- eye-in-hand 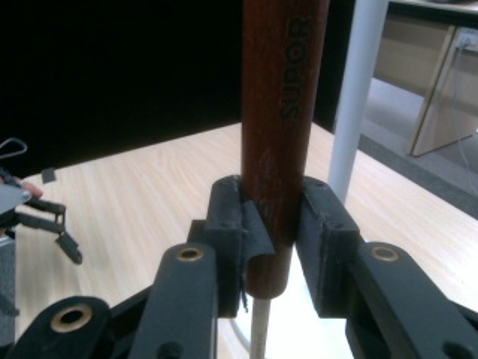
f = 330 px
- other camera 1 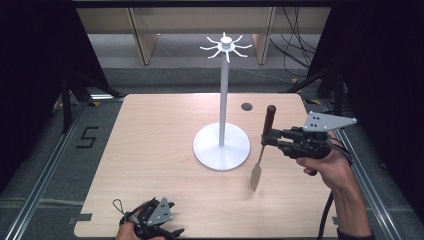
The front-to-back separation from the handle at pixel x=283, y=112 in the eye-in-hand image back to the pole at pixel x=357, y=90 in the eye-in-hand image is 165 mm.
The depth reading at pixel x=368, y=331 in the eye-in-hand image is 69 mm.
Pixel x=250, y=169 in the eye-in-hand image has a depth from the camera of 87 mm.
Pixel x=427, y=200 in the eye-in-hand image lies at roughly 521 mm from the camera.
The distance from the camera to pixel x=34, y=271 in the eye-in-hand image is 406 mm.
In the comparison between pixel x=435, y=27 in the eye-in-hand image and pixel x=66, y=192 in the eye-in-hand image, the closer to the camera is pixel x=66, y=192 in the eye-in-hand image.
